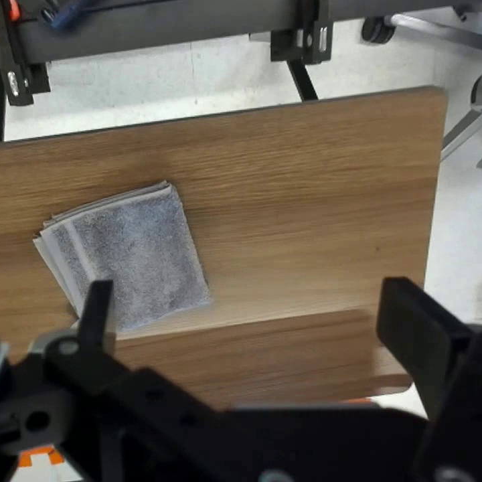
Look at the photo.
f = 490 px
Is the towel more than 9 cm wide, edge to edge?
Answer: yep
Measure the straight-line distance from the towel at (140,254) to the desk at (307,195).
Answer: Approximately 21.5 cm.
